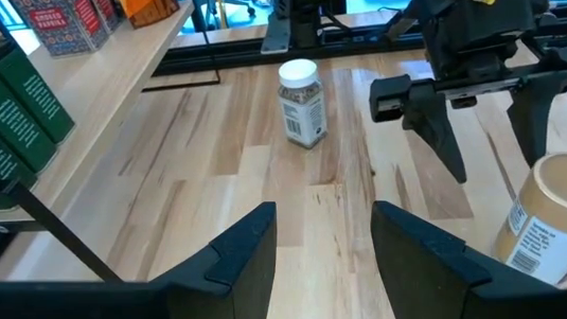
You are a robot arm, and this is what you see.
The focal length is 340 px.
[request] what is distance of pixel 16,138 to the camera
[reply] approx. 24.1cm
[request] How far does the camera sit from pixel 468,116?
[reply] approx. 45.9cm
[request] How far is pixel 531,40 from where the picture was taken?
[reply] approx. 57.3cm
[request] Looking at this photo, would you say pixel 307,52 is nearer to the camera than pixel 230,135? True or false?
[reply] false
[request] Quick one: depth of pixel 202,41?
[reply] approx. 71.6cm
